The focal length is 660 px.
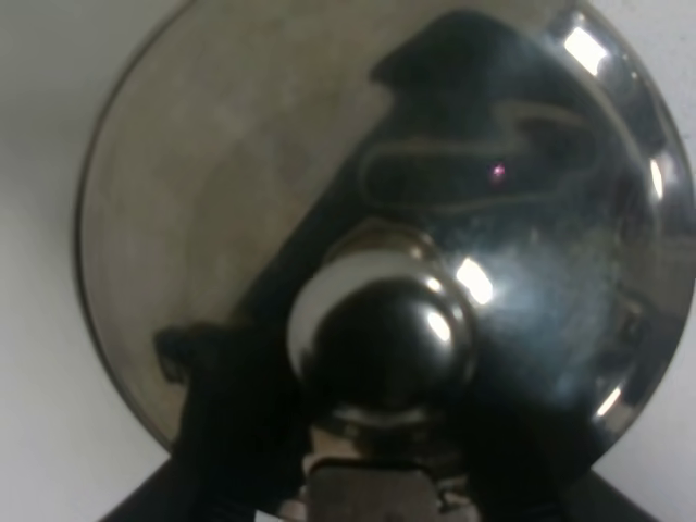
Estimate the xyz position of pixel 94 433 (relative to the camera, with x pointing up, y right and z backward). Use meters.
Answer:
(-0.049, -0.071, -0.187)

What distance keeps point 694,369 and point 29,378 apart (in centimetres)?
17.6

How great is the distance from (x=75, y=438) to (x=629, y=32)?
0.580 ft

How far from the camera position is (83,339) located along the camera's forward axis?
7.08 inches

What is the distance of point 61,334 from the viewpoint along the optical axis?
18.0 cm

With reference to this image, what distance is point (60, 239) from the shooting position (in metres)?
0.172

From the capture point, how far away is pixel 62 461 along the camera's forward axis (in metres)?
0.191

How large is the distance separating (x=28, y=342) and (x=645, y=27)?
17.3cm

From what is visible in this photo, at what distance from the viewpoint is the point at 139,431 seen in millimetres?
186

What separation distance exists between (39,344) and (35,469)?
40mm

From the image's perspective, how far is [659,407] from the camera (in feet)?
0.568

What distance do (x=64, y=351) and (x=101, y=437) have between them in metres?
0.027

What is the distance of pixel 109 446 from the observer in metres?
0.188

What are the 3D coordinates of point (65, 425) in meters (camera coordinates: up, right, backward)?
(-0.047, -0.079, -0.187)

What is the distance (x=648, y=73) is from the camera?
151 millimetres

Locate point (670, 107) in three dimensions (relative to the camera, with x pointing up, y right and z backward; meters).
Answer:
(0.035, 0.074, -0.153)

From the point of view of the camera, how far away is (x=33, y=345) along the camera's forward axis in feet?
0.595
